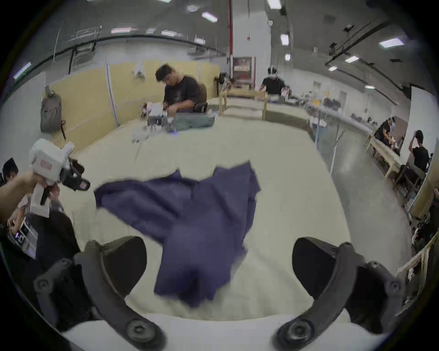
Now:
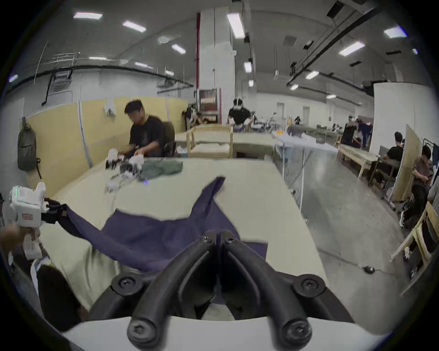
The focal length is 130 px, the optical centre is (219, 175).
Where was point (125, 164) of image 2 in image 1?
[154, 118]
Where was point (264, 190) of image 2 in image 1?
[296, 152]
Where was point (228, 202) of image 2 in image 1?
[258, 159]
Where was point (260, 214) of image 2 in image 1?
[291, 172]
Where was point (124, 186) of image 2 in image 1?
[151, 137]
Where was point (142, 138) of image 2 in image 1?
[175, 96]
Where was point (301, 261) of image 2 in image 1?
[329, 228]
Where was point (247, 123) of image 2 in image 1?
[281, 95]
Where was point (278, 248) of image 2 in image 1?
[307, 208]
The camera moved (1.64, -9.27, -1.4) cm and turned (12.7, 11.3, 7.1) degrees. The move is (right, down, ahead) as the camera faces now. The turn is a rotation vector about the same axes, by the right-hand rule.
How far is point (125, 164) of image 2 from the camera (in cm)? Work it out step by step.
Same point in image 1: (154, 118)
Lens distortion: too large to triangulate
Depth by eye ≈ 84.8 cm
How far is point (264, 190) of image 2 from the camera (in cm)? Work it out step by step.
Same point in image 1: (296, 152)
Lens distortion: too large to triangulate
Depth by eye ≈ 65.6 cm
